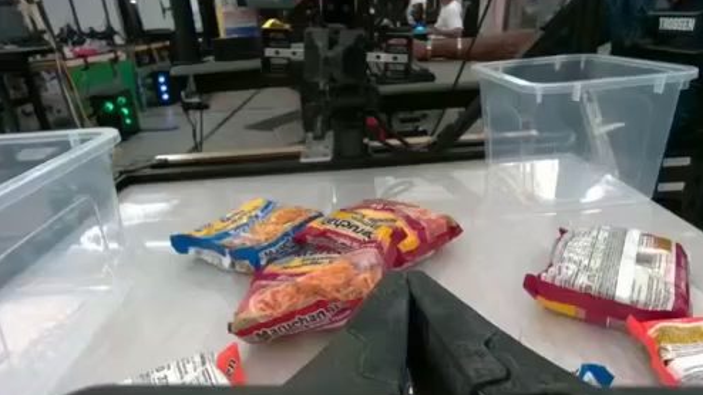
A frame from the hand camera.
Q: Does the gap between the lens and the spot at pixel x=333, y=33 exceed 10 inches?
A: Yep
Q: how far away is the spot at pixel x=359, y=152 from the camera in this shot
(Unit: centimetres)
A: 75.6 centimetres
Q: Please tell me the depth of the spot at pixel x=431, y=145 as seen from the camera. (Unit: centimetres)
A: 74.5 centimetres
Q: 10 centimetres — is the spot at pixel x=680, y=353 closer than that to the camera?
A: Nope
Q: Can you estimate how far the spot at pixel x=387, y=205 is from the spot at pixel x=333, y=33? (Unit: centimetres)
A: 20.9 centimetres
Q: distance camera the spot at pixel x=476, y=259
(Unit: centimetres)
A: 44.7 centimetres
